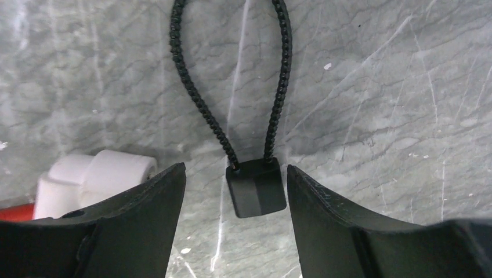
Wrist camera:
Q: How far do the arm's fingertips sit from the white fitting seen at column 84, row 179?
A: The gap from the gripper tips to the white fitting seen at column 84, row 179 is around 0.081 meters.
